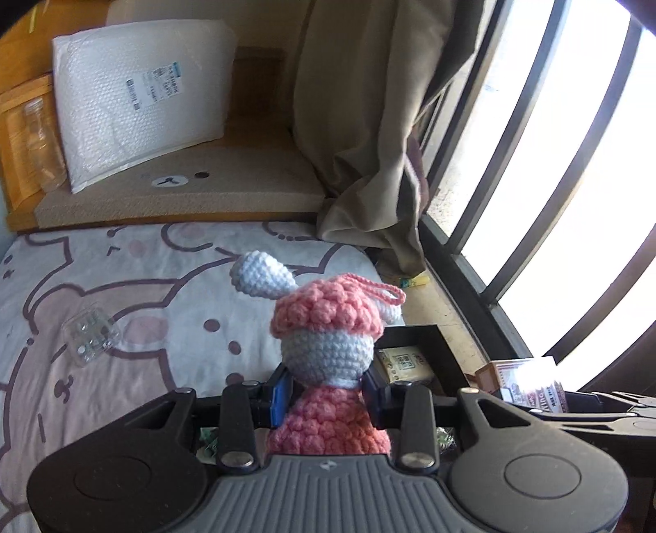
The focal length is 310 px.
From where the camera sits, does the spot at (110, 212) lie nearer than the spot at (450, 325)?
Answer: yes
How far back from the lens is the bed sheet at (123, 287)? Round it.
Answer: ~36 centimetres
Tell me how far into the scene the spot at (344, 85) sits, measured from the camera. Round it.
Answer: ~49 centimetres
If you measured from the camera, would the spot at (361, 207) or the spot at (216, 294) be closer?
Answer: the spot at (216, 294)
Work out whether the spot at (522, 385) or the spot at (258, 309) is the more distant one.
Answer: the spot at (258, 309)
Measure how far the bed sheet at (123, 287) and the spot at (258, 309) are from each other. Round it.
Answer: ~20 centimetres
